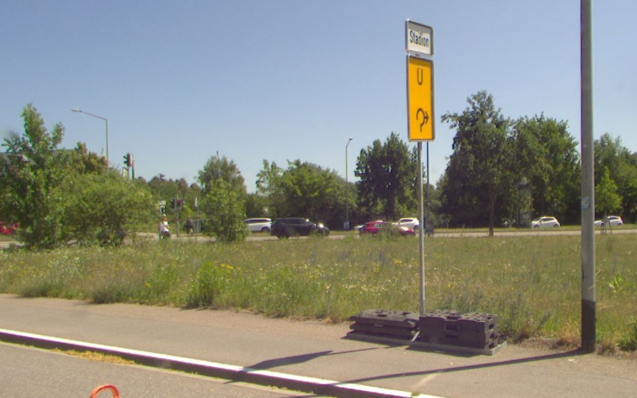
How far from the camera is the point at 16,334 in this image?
8618 mm

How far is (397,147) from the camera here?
68.6 meters

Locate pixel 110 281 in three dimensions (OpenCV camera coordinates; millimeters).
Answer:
(-3659, 1425, 11217)

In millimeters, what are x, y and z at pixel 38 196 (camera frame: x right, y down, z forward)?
(-11037, -54, 25556)

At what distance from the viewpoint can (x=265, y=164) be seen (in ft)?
238

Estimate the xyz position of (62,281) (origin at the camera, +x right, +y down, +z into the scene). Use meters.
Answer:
(-4.94, 1.56, 12.42)

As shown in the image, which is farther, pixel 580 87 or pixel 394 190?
pixel 394 190

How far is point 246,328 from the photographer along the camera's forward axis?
8186mm

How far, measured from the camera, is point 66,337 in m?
8.15

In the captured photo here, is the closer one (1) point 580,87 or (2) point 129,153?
(1) point 580,87

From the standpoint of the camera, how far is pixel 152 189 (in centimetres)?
2966

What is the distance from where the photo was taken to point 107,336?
8128mm

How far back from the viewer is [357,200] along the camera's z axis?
2974 inches

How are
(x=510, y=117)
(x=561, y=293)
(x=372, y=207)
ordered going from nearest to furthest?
(x=561, y=293), (x=510, y=117), (x=372, y=207)

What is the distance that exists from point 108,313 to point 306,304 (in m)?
3.25

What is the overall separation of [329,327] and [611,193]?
45.3 metres

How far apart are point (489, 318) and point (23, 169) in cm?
2272

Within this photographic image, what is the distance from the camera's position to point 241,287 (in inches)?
432

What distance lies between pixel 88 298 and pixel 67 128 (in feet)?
53.2

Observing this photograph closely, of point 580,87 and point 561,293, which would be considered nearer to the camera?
point 580,87

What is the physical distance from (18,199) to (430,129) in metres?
22.1

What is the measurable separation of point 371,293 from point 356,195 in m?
67.8

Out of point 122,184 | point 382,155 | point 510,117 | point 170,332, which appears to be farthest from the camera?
point 382,155
